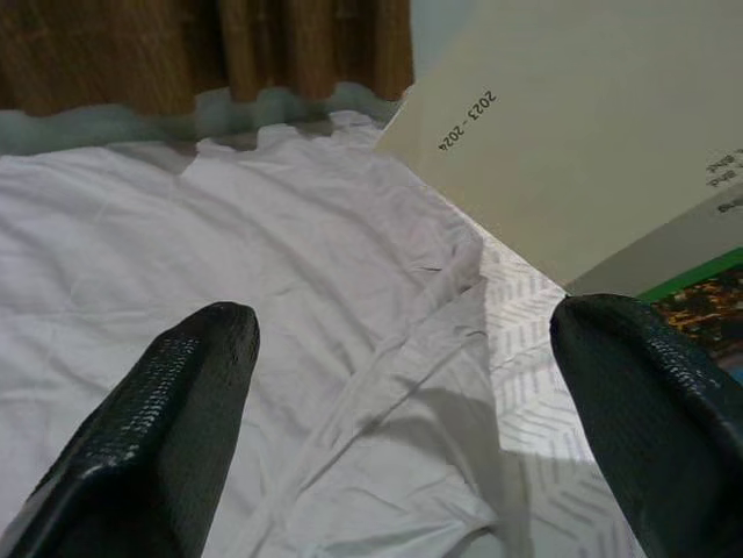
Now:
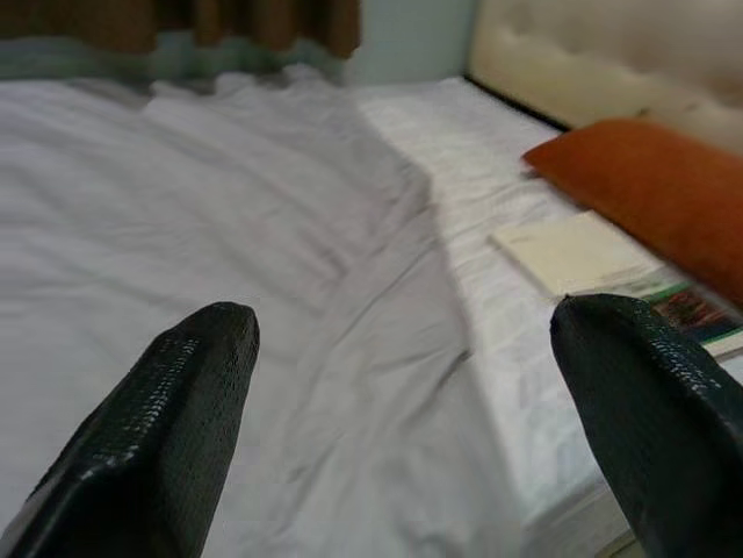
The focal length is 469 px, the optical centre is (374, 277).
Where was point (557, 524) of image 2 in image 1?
out of view
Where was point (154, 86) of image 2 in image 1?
[198, 146]
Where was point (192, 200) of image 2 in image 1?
[202, 276]
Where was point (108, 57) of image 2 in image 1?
[152, 120]
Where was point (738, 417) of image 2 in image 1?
on the gripper
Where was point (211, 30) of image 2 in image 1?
[247, 85]
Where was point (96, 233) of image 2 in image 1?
[92, 319]
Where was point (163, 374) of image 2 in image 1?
on the gripper
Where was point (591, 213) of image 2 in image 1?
hidden
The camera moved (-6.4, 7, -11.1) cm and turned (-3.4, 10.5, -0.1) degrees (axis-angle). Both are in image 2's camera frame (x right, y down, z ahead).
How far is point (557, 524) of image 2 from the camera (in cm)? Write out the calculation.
In image 1: out of view, so can't triangulate
Estimated depth ≈ 43.0 cm
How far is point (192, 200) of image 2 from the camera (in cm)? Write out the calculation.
In image 1: (202, 276)
Lens distortion: small
Corrected for the turn = (202, 276) rotated by (3.4, -10.5, 0.1) degrees = (96, 246)
Parallax in x = 96 - 192 = -96 px
Pixels from centre = 96 - 374 = -278 px
Depth = (focal length · move right - pixels from centre · move ahead) / parallax = (469 · (-6.4) - (-278) · (-11.1)) / (-96) = (-3001.6 - 3085.8) / (-96) = -6087.4 / (-96) = 63.4 cm
